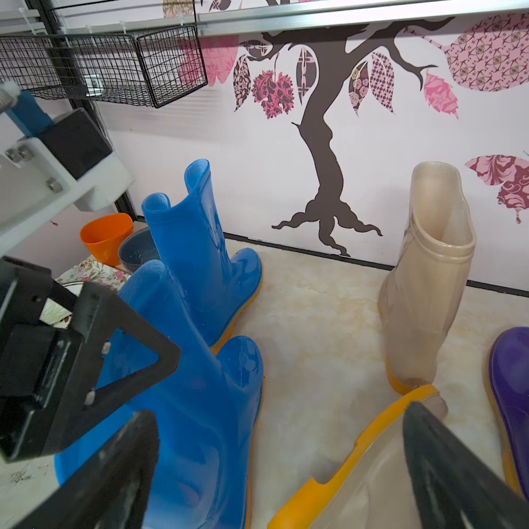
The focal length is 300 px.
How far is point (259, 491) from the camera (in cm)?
35.5
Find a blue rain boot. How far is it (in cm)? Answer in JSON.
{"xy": [221, 281], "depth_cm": 47.1}
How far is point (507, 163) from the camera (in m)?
0.491
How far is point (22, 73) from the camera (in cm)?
57.4
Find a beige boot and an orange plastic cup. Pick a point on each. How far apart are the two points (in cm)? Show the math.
Beige boot: at (421, 291), depth ≈ 30.2 cm
Orange plastic cup: at (101, 247), depth ≈ 64.5 cm
Gap across the image ≈ 53.4 cm
Depth gap = 64.5 − 30.2 = 34.3 cm
Total distance = √(gap across the image² + depth gap²) = √(53.4² + 34.3²) = 63.5 cm
